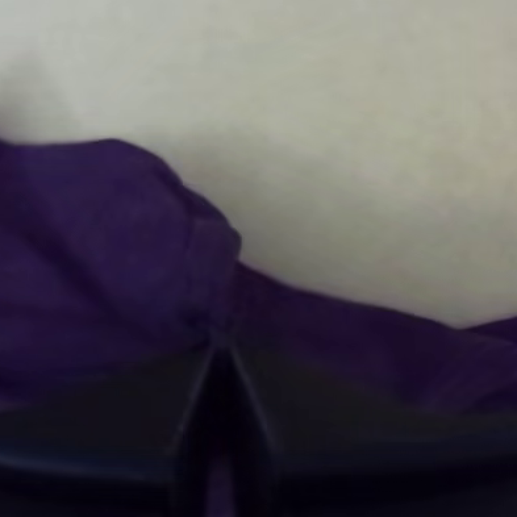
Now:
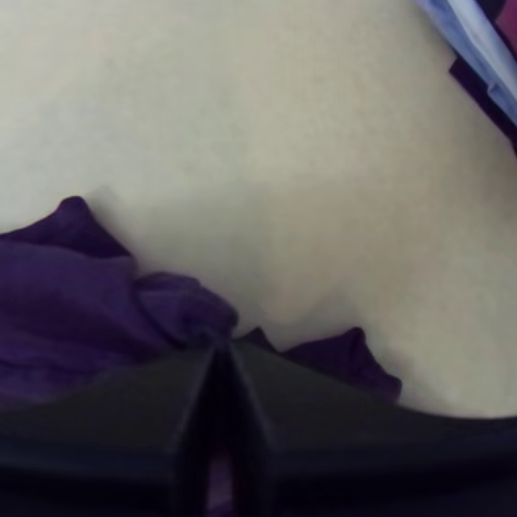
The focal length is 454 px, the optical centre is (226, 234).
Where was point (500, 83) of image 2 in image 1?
out of view
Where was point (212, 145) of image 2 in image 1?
[498, 90]
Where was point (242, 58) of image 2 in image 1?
out of view
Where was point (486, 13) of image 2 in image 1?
out of view
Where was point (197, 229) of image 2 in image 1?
[478, 167]
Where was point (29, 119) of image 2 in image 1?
out of view
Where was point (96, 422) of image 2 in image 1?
on the gripper
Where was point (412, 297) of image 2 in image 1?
out of view
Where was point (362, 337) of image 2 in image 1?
out of view
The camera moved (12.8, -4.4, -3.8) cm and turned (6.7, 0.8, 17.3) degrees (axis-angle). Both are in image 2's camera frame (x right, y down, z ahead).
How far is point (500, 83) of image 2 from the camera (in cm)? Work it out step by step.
Match in image 1: out of view, so can't triangulate
Depth by eye ≈ 22.4 cm
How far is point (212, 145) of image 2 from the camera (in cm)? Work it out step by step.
Match in image 1: (498, 90)
Lens distortion: too large to triangulate
Depth by eye ≈ 25.8 cm
